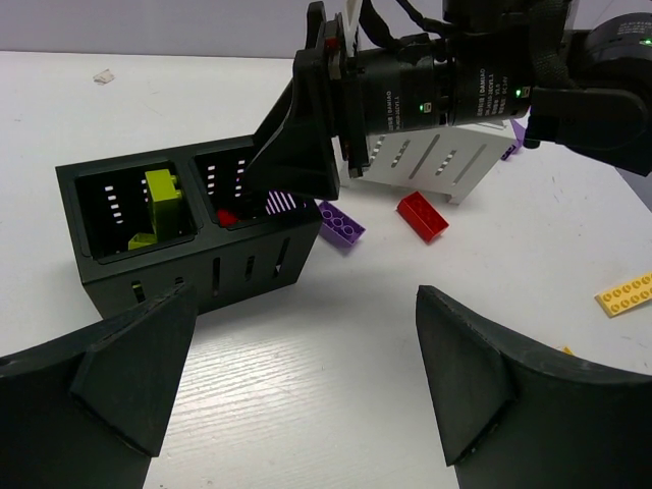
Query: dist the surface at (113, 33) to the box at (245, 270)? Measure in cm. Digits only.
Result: 42.6
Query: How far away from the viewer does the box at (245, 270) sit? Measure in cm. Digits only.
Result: 36.3
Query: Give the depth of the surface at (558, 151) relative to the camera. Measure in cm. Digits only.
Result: 70.8
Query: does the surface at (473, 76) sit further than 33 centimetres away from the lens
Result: No
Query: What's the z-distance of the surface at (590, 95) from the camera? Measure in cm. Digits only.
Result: 20.2
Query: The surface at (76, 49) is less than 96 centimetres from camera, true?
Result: Yes
